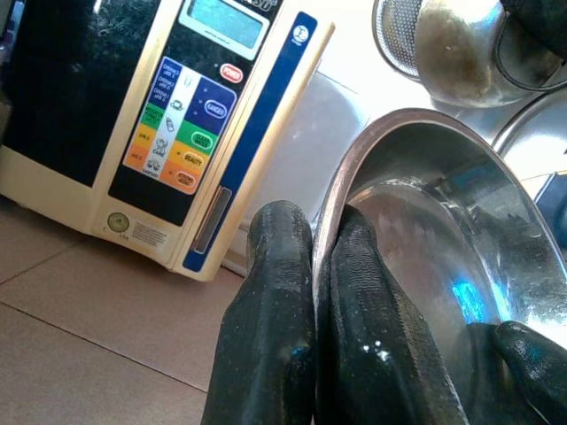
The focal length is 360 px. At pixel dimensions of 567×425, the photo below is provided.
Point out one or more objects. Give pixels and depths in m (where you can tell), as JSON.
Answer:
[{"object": "strainer", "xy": [398, 35], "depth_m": 0.426}, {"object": "water ionizer", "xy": [190, 125]}]

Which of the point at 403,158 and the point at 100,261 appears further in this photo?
the point at 100,261

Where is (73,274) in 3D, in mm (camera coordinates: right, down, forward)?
(-182, 56, 305)

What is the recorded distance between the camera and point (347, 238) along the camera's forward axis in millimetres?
79

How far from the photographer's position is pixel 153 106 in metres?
0.304

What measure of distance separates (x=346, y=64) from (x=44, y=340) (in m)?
0.434

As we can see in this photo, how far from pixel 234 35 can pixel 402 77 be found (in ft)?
0.852

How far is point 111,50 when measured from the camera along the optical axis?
292 millimetres

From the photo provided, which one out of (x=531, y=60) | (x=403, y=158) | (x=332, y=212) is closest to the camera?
(x=332, y=212)

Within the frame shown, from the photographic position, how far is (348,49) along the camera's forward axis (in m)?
0.460

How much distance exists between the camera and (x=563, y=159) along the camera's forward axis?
0.339 metres

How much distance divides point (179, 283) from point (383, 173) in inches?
11.15

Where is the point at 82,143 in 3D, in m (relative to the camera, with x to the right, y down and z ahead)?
(-0.176, -0.058, 0.308)

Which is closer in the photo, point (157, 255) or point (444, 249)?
point (444, 249)

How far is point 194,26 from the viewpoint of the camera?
0.954 ft

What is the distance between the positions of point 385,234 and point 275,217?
74 millimetres

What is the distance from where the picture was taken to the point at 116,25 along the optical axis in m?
0.288

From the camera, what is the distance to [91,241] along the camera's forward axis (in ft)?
1.185
